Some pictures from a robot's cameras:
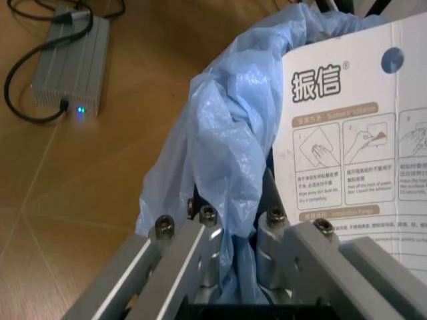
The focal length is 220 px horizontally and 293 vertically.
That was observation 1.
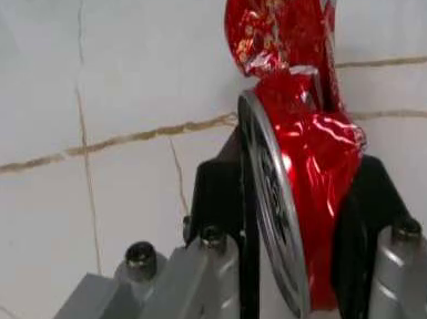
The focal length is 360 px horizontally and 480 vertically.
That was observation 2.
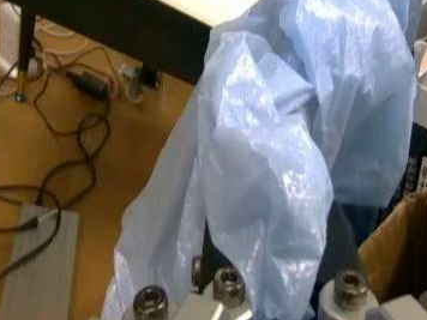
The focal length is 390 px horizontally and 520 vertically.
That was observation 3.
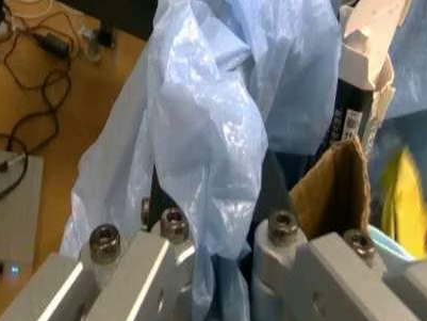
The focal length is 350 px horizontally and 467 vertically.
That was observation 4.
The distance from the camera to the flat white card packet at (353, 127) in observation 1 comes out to 101 millimetres.
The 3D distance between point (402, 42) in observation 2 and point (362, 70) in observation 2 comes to 25 millimetres.
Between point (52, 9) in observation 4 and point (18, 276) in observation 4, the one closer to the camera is point (18, 276) in observation 4.
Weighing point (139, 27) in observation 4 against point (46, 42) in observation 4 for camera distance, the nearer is point (139, 27) in observation 4.
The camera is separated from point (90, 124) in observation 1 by 539 millimetres.
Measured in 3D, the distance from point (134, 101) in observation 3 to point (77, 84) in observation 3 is 190 millimetres.
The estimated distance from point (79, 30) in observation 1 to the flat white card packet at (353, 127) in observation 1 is 704 millimetres.
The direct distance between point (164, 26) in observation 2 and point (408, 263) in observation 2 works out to 193 millimetres.
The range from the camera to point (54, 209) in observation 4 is 942 millimetres.
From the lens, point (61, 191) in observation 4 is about 979 millimetres away.
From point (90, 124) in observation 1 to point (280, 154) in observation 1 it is 551 millimetres.
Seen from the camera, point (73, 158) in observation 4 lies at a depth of 1054 millimetres.
